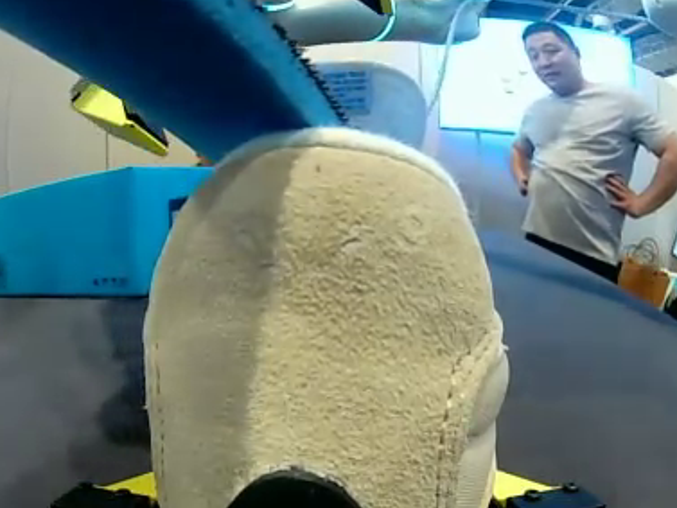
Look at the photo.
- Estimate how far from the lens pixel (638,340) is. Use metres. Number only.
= 0.278
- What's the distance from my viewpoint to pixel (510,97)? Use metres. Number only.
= 1.674
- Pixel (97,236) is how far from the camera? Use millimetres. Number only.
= 354
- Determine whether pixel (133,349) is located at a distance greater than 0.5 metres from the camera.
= no
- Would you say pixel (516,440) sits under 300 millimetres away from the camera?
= yes
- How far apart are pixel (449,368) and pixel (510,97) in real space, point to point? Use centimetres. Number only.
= 200.4
